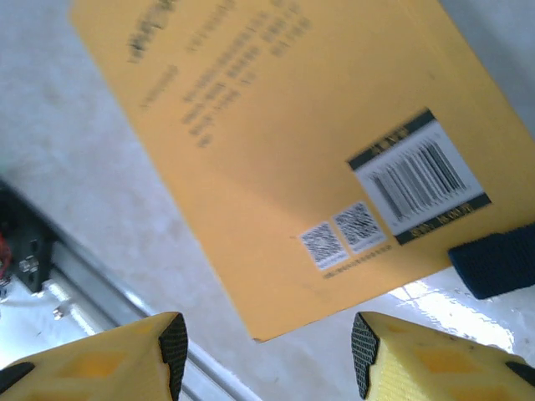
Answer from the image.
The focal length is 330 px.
Distance between end-effector fingertips and the yellow book near column 284, row 125 (cm)? Roughly is fine. -> 8 centimetres
Distance between end-effector fingertips and the dark bag strap near column 493, row 263 (cm)? Roughly is fine. -> 8 centimetres
Distance between end-effector fingertips and the rail near column 84, row 284 (cm)? Roughly is fine. -> 23 centimetres
